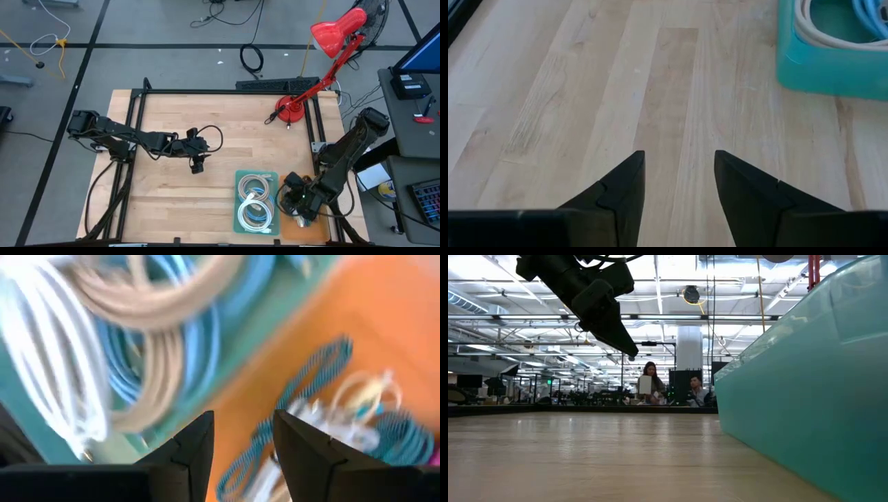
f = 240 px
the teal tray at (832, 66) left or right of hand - right
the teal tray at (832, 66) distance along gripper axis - 10.6 cm
